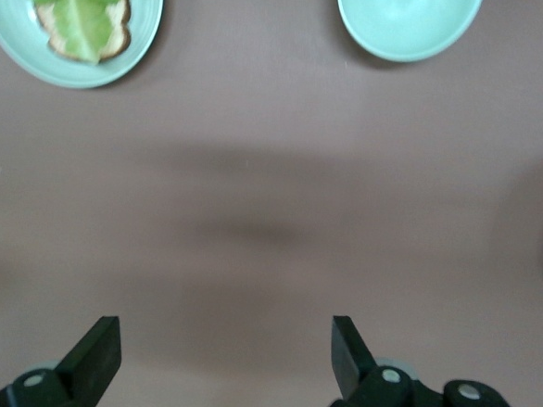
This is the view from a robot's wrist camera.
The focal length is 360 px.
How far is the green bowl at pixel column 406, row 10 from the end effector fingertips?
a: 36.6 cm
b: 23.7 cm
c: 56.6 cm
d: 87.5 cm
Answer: a
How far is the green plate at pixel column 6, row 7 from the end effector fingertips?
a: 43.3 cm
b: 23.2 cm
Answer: a
